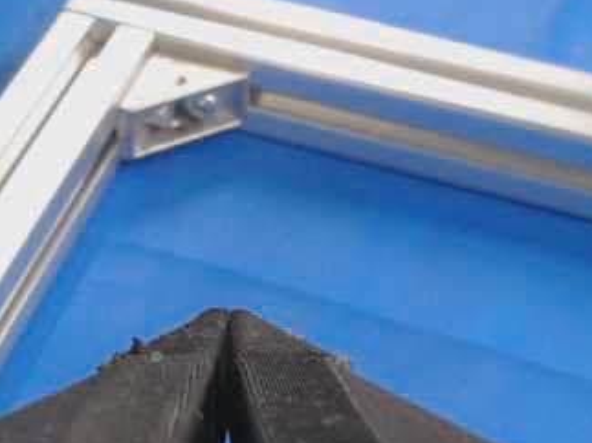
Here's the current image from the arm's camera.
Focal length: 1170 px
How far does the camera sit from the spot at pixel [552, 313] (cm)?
30.9cm
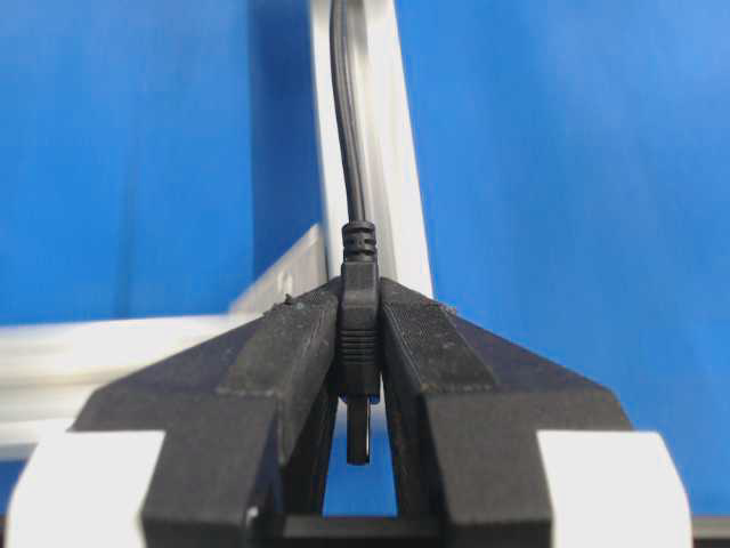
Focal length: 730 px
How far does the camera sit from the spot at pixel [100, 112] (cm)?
25.5cm
